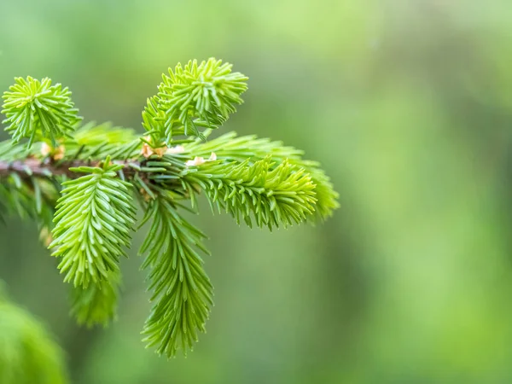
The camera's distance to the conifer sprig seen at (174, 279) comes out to 0.22 m.
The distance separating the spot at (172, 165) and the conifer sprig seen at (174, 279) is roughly 0.04 m.
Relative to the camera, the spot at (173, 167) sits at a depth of 0.23 m.
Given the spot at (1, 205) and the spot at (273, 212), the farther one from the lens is the spot at (1, 205).
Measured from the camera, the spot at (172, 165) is 0.23 m away.
